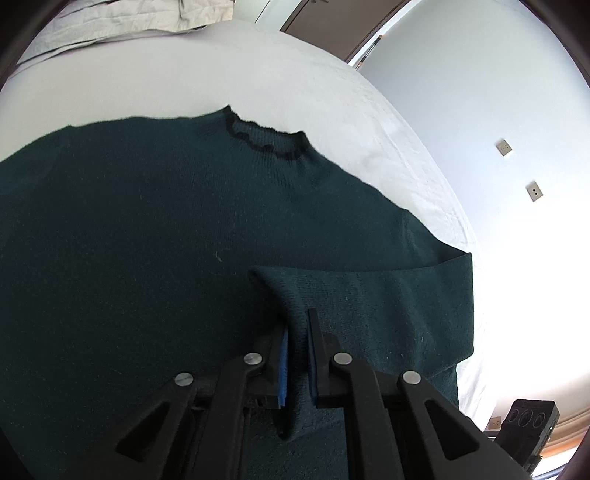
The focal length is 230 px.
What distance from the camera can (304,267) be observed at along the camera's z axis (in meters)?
0.169

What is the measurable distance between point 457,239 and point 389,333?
0.378 meters

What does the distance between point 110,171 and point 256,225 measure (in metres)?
0.117

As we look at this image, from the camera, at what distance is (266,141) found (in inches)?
8.03

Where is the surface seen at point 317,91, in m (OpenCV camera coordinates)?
(0.046, -0.349, 0.387)

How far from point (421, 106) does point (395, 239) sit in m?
1.838

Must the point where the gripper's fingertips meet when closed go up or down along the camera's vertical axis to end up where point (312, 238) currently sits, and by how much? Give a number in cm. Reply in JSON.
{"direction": "up", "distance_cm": 4.8}

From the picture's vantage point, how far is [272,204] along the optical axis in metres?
0.172

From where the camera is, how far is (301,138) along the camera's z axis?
0.744 ft

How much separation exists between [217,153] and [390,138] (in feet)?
1.547

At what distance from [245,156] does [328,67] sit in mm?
739

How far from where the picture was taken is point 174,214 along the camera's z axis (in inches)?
4.97

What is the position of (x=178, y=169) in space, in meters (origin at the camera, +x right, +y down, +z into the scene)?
(-0.084, -0.061, 0.138)

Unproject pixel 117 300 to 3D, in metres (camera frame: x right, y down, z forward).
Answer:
(-0.097, 0.025, 0.093)

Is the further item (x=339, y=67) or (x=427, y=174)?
(x=339, y=67)

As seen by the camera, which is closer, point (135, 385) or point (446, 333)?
point (135, 385)

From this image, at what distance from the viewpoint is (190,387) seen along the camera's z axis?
0.059 metres

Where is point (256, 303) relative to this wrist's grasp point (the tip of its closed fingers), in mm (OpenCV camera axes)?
(-25, -4, 10)

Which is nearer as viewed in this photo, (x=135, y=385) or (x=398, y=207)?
(x=135, y=385)

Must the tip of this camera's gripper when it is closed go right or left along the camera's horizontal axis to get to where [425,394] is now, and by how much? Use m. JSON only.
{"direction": "right", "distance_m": 0.043}

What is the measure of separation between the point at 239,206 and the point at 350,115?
0.388 metres

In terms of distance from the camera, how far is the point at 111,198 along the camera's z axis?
0.102 meters

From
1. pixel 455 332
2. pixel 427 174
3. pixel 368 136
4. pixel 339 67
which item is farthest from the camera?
pixel 339 67

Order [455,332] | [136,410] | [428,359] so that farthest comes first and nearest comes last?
1. [455,332]
2. [428,359]
3. [136,410]

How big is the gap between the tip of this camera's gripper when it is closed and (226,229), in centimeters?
7.2

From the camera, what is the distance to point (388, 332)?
0.171 meters

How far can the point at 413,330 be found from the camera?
18.0 centimetres
